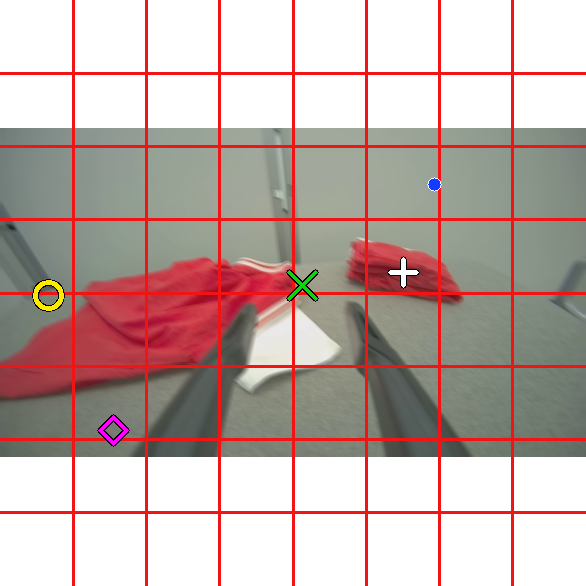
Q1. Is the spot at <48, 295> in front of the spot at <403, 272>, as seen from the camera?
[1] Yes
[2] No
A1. 2

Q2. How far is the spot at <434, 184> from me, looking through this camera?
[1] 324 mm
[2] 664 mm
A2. 2

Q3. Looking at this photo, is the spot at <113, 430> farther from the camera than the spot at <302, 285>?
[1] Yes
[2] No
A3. 2

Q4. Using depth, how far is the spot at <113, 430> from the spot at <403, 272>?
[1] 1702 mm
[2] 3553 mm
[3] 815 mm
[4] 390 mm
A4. 4

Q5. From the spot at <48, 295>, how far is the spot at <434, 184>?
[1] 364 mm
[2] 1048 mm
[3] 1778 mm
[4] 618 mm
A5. 2

